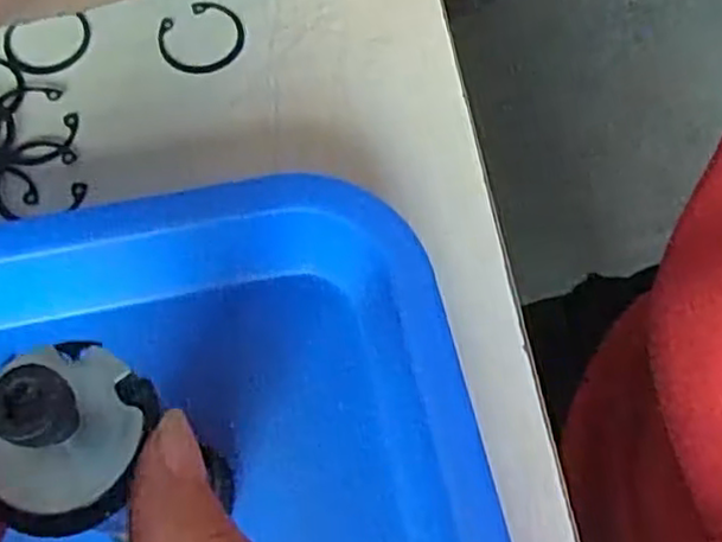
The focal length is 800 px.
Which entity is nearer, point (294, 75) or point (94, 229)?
point (94, 229)

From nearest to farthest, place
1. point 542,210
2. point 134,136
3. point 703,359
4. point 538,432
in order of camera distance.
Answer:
point 703,359 < point 538,432 < point 134,136 < point 542,210

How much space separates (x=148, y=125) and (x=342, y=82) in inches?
3.17

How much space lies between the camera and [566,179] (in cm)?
116.7

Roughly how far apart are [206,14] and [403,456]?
19.8cm

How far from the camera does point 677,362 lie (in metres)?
0.263

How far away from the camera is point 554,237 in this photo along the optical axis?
1137mm

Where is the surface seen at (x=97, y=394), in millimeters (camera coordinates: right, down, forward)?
(-49, 23, 149)

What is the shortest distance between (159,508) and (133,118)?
210 millimetres

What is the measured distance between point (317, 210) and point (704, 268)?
123 millimetres

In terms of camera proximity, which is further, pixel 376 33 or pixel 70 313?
pixel 376 33

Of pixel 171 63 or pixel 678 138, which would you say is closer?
pixel 171 63

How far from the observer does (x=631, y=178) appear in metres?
1.153

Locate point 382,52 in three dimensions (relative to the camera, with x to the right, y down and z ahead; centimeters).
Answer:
(0.9, -9.2, 32.9)

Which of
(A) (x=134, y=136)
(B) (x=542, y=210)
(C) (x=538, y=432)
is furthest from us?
(B) (x=542, y=210)

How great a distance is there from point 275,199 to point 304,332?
46 mm

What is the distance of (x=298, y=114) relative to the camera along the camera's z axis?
319mm

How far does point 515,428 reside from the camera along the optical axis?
27.8 cm

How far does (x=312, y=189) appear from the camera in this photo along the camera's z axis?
26.9cm

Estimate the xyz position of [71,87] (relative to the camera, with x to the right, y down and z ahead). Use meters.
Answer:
(-0.118, -0.075, 0.314)

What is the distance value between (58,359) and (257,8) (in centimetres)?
22.6

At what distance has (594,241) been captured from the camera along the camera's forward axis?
1127mm

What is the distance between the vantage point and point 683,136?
3.838ft
